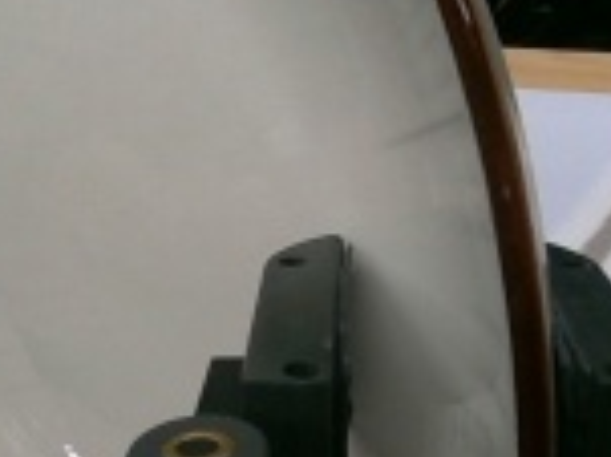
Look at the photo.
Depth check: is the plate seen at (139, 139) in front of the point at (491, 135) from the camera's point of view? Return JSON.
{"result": false}
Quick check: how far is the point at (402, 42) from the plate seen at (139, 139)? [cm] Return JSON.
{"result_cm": 6.5}
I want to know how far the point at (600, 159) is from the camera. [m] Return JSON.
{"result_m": 0.390}
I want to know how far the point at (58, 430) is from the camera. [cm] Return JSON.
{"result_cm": 17.2}
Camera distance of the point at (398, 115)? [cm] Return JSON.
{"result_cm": 9.4}
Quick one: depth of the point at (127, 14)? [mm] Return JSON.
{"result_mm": 135}
